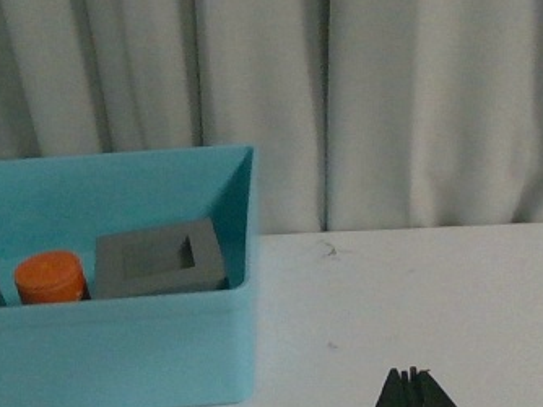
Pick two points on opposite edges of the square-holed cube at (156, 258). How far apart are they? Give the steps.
Physical size ≈ 8.9 cm
Edge pixels: (97, 263), (220, 253)
Size in pixels = √((220 - 97)² + (263 - 253)²) = 123 px
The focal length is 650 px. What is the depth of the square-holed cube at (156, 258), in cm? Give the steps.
Depth = focal length · physical size / size in pixels = 650 · 8.9 / 123 = 47.0 cm
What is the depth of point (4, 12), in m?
0.514
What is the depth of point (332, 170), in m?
0.619
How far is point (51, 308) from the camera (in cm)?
39.3
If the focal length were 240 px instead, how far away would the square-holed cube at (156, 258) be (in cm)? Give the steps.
Depth = focal length · physical size / size in pixels = 240 · 8.9 / 123 = 17.4 cm
